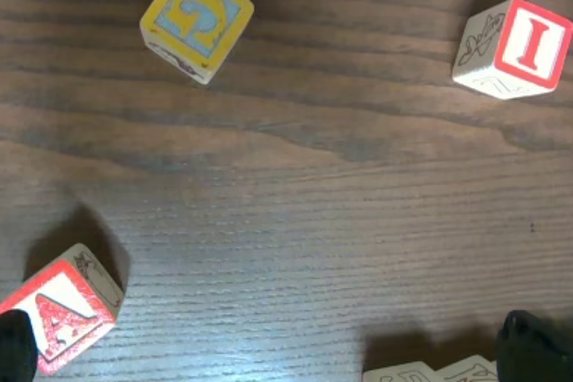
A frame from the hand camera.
### Work out where to send the fingers, relative to themselves, to reach the cube near 517,35. Give it in cm. Answer in JSON. Use signs: + is right and up and forward.
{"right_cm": 10.2, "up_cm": 3.7, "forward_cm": 12.2}

### Work out where to send the fingers, relative to themselves, to reach the block near 197,15. Give it in cm. Answer in JSON. Positive means right and up and forward.
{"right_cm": -2.2, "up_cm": 4.7, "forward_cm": 10.3}

